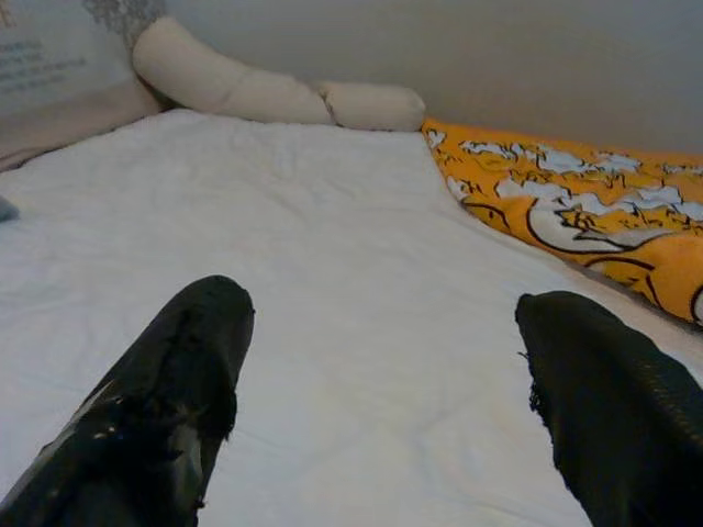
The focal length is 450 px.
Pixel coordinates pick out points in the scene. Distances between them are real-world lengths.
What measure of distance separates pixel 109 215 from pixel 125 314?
23.7 cm

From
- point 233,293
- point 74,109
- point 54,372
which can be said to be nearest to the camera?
point 233,293

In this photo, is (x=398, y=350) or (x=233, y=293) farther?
(x=398, y=350)

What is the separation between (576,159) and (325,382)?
3.102 ft

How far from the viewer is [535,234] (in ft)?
2.073

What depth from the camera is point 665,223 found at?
75.2cm

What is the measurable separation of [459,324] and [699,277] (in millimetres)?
257

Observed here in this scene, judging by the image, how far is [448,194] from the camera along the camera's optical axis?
0.804 m

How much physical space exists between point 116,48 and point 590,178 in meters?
1.089

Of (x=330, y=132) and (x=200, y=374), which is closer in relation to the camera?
(x=200, y=374)

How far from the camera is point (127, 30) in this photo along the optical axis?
42.15 inches

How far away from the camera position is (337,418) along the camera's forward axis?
343 mm

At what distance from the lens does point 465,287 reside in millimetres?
532

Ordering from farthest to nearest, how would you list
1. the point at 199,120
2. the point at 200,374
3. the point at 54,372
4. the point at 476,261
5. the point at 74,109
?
the point at 199,120 > the point at 74,109 > the point at 476,261 > the point at 54,372 > the point at 200,374

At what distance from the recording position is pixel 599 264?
1.832 ft

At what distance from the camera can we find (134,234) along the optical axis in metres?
0.563

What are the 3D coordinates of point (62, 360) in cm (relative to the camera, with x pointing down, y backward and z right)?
(8.0, -36.3, -23.3)

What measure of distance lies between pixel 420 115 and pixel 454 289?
79.4cm

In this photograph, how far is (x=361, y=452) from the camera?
1.045 ft

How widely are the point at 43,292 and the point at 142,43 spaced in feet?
2.911

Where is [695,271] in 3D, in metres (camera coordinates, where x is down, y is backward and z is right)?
(0.010, -0.470, 0.366)

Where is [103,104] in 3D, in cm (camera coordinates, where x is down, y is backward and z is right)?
(-34.4, -97.2, -53.6)
